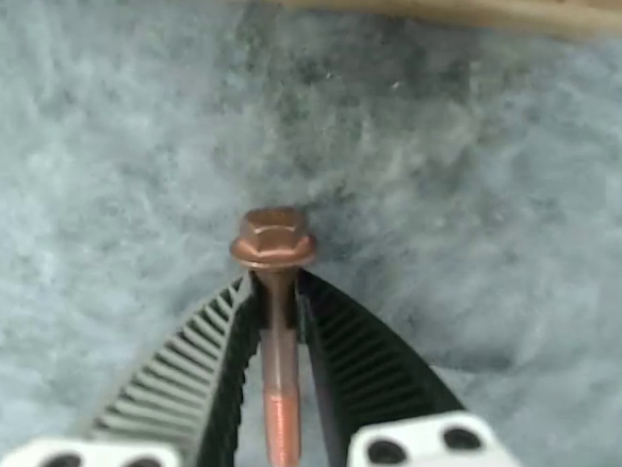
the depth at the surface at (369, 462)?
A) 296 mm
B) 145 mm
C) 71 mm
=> C
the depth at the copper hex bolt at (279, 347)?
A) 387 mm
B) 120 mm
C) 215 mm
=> B
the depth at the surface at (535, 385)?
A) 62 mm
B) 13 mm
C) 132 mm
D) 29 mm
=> C
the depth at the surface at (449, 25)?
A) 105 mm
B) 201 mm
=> A
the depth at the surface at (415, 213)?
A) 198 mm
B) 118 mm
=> B
